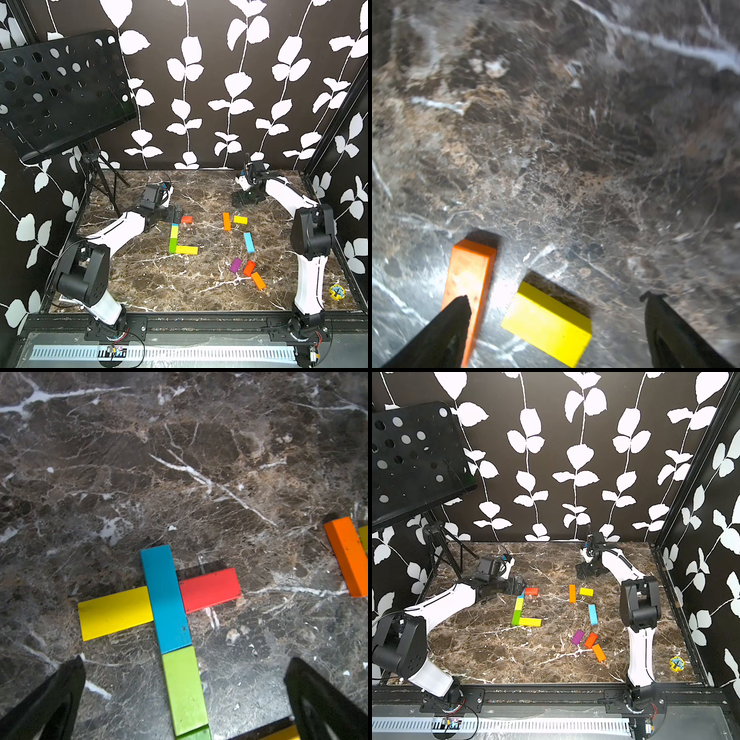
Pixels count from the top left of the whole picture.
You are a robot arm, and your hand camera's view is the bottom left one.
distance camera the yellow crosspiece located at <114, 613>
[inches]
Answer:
7.1
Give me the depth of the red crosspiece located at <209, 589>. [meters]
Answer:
0.201
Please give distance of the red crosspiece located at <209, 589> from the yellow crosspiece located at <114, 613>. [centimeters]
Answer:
8.9
